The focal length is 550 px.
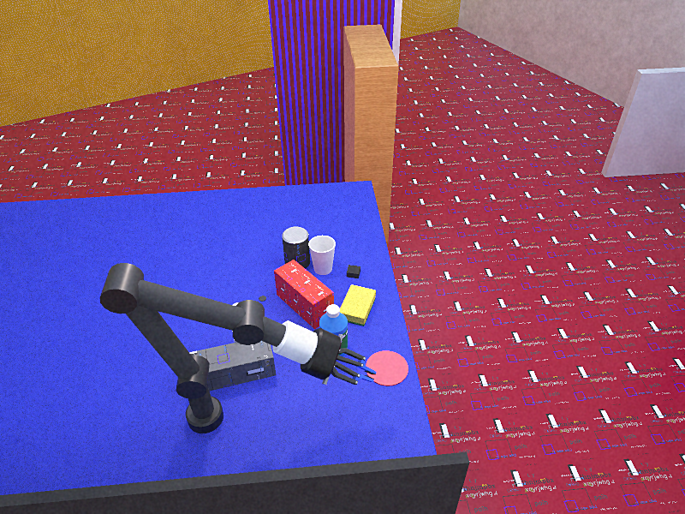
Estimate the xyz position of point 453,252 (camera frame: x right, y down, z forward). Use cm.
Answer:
(56.0, -2.4, 278.9)

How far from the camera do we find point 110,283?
3.020 ft

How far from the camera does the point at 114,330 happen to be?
1428mm

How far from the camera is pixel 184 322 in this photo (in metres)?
1.445

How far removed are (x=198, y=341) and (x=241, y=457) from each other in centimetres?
34.9

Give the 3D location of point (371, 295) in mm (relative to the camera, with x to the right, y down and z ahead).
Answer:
(76, 103, 1466)

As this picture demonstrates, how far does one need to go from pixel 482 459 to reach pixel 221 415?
44.21 inches

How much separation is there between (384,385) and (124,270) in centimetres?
64.8

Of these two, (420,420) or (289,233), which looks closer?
(420,420)

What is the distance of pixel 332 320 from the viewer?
1.281 metres

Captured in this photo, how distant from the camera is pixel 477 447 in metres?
1.985

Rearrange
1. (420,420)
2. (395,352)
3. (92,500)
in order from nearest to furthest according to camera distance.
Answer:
(92,500) → (420,420) → (395,352)

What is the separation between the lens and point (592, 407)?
6.908 feet

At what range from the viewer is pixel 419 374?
2226 mm

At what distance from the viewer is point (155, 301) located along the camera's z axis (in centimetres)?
96.0

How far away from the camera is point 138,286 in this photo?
94.6 centimetres

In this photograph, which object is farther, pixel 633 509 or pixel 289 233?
pixel 633 509

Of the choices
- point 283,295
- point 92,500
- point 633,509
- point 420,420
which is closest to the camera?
point 92,500

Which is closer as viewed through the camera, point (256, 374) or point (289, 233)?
point (256, 374)

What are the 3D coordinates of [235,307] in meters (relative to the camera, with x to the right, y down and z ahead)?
(-0.204, 0.095, 1.049)

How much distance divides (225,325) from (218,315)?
0.083 ft

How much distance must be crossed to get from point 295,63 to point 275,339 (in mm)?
2006

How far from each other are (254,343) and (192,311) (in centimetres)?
14.2
